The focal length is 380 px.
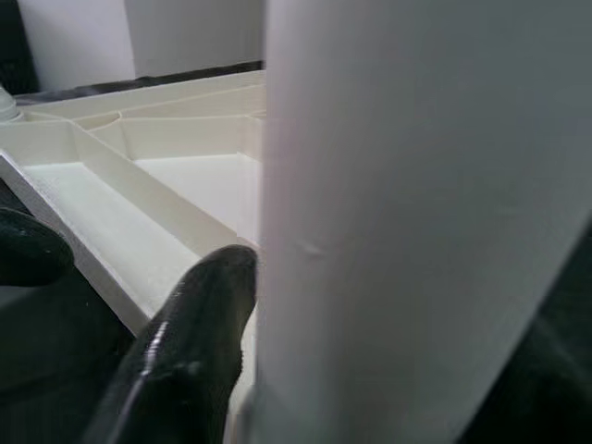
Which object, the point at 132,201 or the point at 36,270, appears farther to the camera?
the point at 132,201

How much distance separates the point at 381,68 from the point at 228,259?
0.158 ft

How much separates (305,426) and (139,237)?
14.1 cm

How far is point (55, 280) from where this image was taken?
10.6 cm

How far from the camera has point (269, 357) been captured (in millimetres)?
65

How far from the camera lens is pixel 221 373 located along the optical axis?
61 mm

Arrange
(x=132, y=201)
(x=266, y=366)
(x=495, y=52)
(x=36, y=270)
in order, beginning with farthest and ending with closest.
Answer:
(x=132, y=201), (x=36, y=270), (x=266, y=366), (x=495, y=52)

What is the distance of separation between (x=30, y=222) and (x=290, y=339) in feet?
0.271

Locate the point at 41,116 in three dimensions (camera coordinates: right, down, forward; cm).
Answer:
(-17.6, -7.0, 25.7)

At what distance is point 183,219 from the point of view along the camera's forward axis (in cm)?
17.4

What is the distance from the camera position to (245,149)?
28.0cm

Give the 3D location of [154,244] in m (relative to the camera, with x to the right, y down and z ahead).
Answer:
(-0.066, 0.013, 0.174)

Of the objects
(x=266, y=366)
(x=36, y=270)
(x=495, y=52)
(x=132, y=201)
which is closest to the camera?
(x=495, y=52)

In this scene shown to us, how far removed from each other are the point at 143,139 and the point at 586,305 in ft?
0.868

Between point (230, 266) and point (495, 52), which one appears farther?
point (230, 266)

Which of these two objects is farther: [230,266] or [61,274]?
[61,274]

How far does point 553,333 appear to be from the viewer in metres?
0.058

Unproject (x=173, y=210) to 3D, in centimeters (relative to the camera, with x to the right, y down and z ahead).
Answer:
(-5.9, -0.3, 18.0)

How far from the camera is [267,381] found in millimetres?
66

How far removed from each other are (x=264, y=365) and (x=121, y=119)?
247mm

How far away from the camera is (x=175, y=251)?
171 mm

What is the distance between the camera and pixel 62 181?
22.7cm

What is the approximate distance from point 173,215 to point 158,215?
0.012 m
